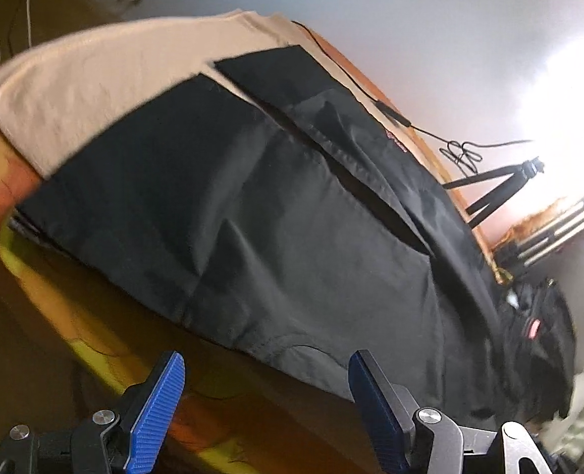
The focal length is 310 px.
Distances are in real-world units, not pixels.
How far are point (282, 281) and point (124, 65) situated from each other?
0.211 meters

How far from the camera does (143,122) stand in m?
0.174

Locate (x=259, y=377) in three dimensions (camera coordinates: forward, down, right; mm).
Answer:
(149, 74, -16)

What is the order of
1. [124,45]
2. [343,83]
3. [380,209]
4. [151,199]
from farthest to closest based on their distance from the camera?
[343,83] → [380,209] → [124,45] → [151,199]

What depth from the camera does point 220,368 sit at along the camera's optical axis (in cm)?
14.2

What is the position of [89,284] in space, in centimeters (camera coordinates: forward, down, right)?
(12.2, 2.0, -9.6)

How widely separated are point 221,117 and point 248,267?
0.123 meters

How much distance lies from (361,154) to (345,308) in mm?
172

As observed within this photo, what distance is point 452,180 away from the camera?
0.516 m

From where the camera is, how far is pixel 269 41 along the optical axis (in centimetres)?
35.4

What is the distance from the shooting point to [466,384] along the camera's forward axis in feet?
0.905

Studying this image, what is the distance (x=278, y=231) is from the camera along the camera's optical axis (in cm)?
19.8

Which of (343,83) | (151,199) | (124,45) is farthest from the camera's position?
(343,83)

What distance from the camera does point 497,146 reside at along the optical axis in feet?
1.536

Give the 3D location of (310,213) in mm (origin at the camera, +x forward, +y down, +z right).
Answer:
(226, -18, 14)

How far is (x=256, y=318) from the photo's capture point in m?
0.158

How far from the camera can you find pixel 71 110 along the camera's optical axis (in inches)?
5.92

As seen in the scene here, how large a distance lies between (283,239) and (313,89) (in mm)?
229

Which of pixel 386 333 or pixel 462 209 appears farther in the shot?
pixel 462 209

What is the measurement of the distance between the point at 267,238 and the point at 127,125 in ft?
0.379

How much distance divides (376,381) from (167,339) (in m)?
0.100

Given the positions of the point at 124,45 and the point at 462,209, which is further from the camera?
the point at 462,209

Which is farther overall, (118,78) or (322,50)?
(322,50)
